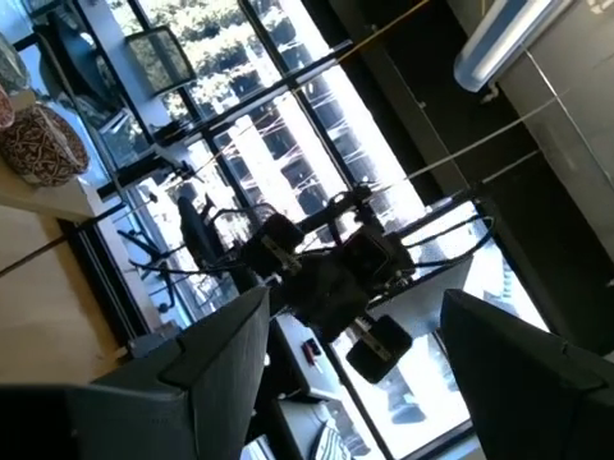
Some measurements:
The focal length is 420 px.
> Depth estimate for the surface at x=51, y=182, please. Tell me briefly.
Roughly 33 cm from the viewpoint.
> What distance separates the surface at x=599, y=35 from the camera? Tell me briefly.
I'd estimate 233 cm.
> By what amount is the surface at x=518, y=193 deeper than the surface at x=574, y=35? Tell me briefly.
It's 78 cm farther away.
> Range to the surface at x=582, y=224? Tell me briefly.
It's about 320 cm away.
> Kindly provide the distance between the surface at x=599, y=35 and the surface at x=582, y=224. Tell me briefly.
Just about 147 cm.
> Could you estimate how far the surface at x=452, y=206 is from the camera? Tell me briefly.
Depth: 336 cm.
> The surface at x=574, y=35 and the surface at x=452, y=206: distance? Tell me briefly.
Best guess: 141 cm.
